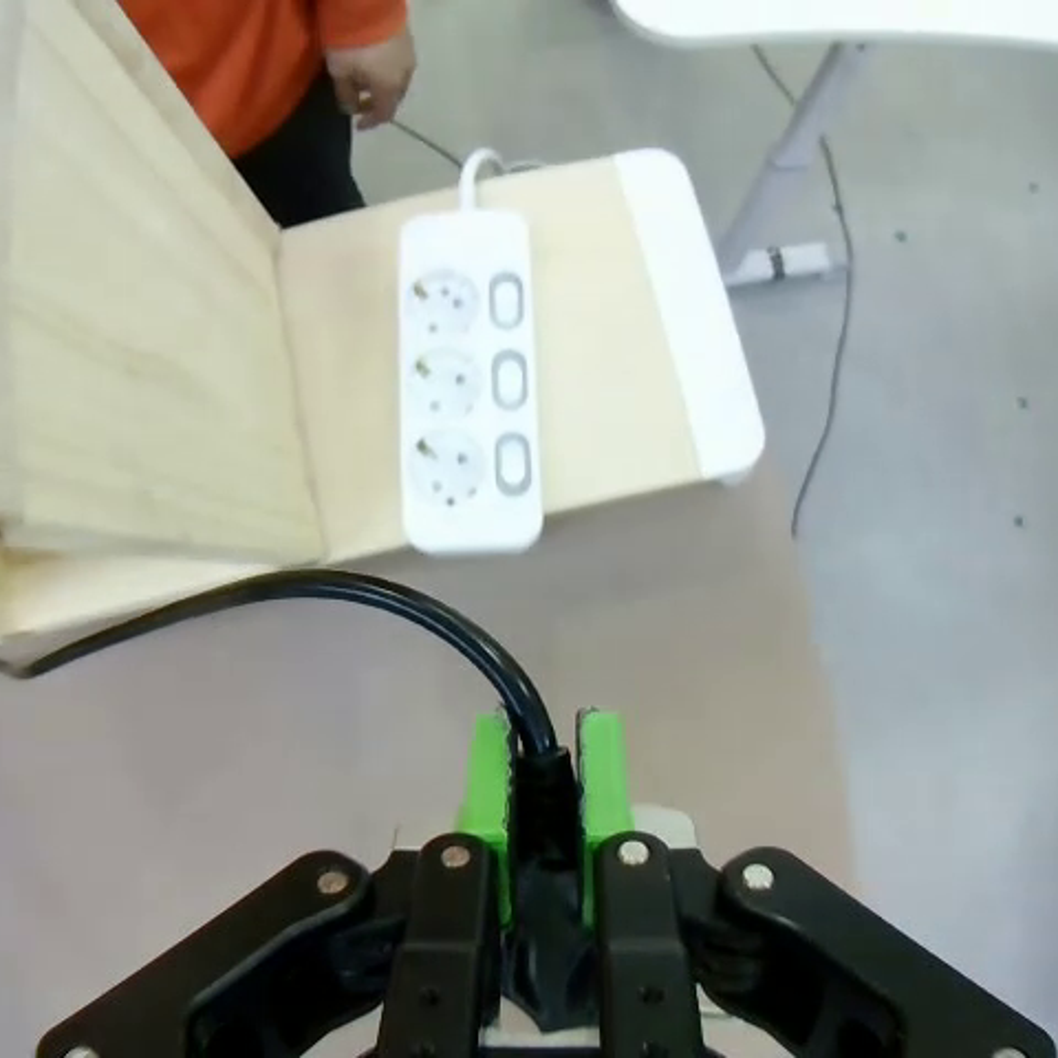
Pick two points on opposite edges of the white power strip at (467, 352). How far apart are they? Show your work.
Real span ≈ 6.8 cm
Edges: (400, 356), (534, 349)
Span in pixels = √((534 - 400)² + (356 - 349)²) = 134 px
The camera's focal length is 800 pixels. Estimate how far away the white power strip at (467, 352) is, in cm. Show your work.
Depth = focal length · real span / span in pixels = 800 · 6.8 / 134 = 40.6 cm
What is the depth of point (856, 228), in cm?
143.5
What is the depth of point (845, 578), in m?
1.40
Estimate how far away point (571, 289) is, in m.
0.43
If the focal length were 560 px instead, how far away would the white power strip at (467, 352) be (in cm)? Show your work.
Depth = focal length · real span / span in pixels = 560 · 6.8 / 134 = 28.4 cm
